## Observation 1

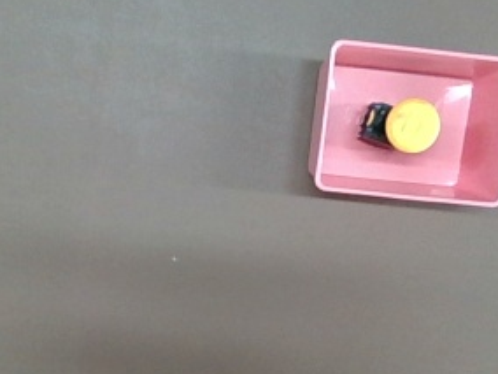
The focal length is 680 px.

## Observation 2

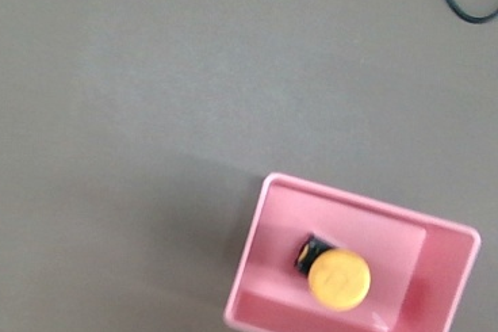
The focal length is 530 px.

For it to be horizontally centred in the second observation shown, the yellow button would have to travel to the left.
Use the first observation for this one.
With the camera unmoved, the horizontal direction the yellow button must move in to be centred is left.
